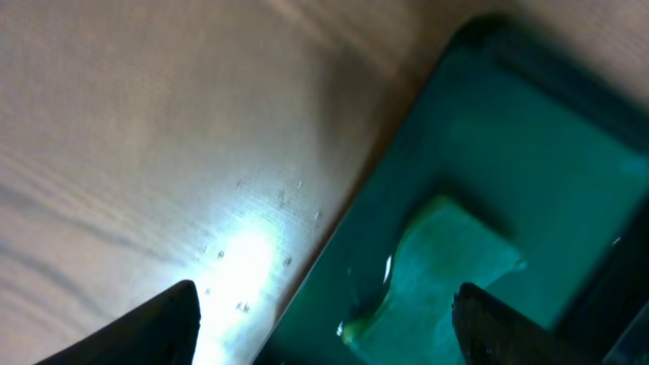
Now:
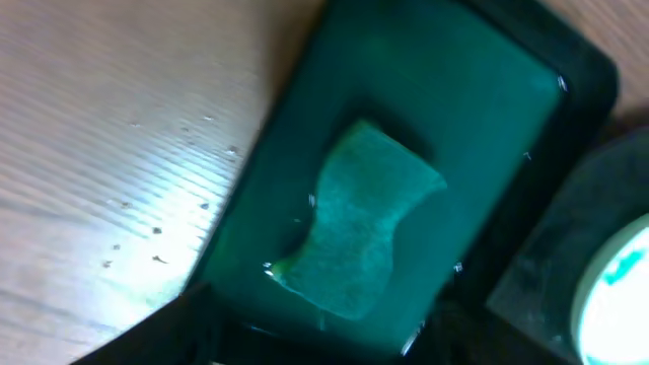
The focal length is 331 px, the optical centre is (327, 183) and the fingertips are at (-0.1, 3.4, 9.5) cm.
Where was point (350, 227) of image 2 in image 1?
[424, 300]
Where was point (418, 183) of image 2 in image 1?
[496, 262]
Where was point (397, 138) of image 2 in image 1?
[476, 214]
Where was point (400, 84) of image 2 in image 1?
[481, 165]
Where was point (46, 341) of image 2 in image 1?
out of view
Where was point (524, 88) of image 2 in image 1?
[612, 174]
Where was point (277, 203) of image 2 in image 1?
[354, 267]
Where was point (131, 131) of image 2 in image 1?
[237, 190]
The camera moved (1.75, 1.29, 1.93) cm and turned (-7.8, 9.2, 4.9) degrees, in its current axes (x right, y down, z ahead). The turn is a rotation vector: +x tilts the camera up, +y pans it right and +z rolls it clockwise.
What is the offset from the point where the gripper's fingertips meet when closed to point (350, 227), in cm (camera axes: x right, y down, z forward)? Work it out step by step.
Match in image 1: (424, 300)
Lens distortion: small
Without the rotation = (424, 300) rotated by (7.8, -9.2, -4.9) degrees = (373, 242)
Parallax in x = 373 - 350 = 23 px
Pixels from centre = 373 - 327 = 46 px
Depth = (focal length * move right - pixels from centre * move ahead) / parallax = (331 * 1.75 - 46 * 1.93) / 23 = (579.25 - 88.78) / 23 = 490.47 / 23 = 21.3 cm
Right of the camera = (x - centre x) * depth / focal length = (350 - 327) * 21.3 / 331 = 1.5 cm
Down from the camera = (y - centre y) * depth / focal length = (227 - 183) * 21.3 / 331 = 2.8 cm
From the fingertips = (right, down, depth) - fingertips = (1.5, 2.8, 21.3) - (-0.1, 3.4, 9.5) = (1.6, -0.6, 11.8) cm
Would the fingertips close on that exact spot? no
